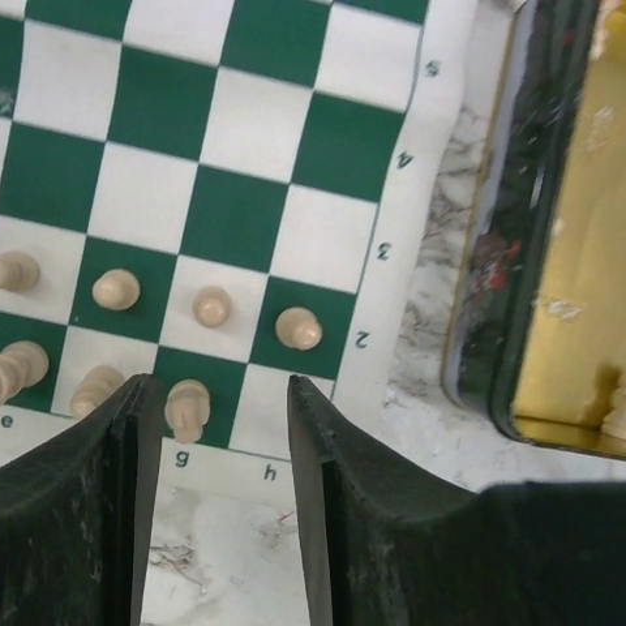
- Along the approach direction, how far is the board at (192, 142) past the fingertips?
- Approximately 4.5 inches
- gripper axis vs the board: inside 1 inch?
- Yes
